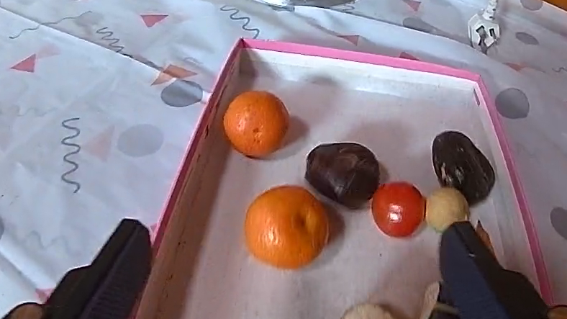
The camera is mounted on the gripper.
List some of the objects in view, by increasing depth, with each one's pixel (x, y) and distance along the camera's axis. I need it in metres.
- red cherry tomato: [398, 208]; 0.222 m
- small beige ball: [445, 206]; 0.222 m
- brown chestnut: [347, 173]; 0.234 m

